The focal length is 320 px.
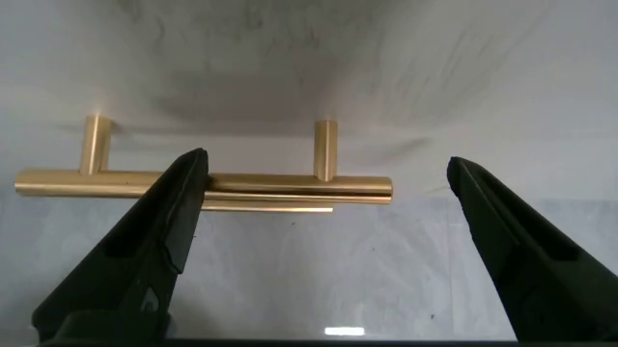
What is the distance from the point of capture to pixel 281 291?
52.3 cm

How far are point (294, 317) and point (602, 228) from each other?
550 millimetres

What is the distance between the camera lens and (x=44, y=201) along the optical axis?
1.719ft

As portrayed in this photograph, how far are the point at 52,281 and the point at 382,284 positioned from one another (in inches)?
21.37

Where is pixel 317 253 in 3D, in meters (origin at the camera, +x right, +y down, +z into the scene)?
(0.016, 0.135, 0.533)

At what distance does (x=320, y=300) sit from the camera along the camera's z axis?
52.2 cm

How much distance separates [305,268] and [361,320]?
4.88 inches

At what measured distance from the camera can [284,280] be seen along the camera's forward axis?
0.526 metres

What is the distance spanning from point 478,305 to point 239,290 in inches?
15.60

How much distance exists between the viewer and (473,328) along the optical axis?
516 millimetres

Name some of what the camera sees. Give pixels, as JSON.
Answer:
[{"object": "brass bar handle", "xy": [261, 185]}]

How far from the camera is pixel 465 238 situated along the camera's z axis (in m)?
0.541

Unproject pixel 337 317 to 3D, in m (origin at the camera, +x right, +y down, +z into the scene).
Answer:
(0.048, 0.238, 0.517)

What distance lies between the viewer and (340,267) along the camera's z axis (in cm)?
53.1

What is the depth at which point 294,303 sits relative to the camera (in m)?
0.521
